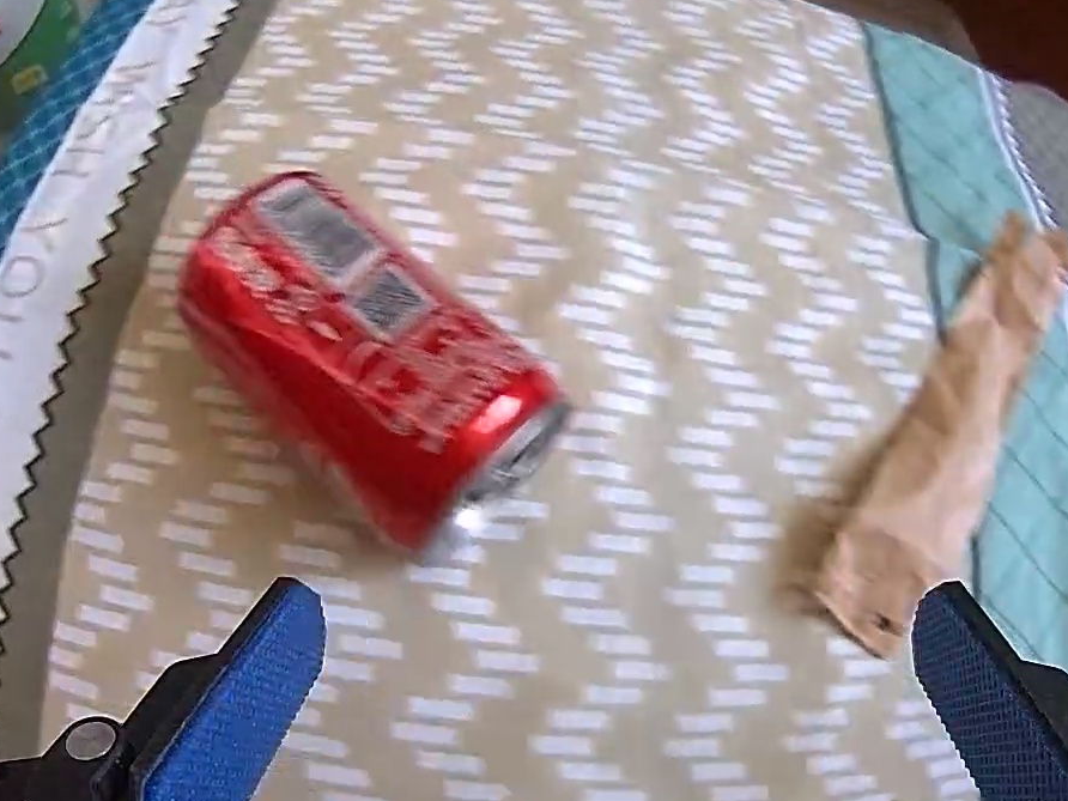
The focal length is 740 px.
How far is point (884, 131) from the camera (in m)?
0.273
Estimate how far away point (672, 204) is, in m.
0.236
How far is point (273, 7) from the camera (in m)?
0.246
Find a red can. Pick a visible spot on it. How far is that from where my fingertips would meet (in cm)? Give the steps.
Where the fingertips would meet: at (611, 585), depth ≈ 13.1 cm
Red can: at (311, 309), depth ≈ 14.1 cm
Forward = object depth - fingertip depth = 14.1 - 13.1 = 1.0 cm
Right of the fingertips ≈ -6.1 cm
Down from the fingertips ≈ -5.2 cm
Total distance = √(forward² + right² + down²) = √(1.0² + (-6.1)² + (-5.2)²) = 8.1 cm
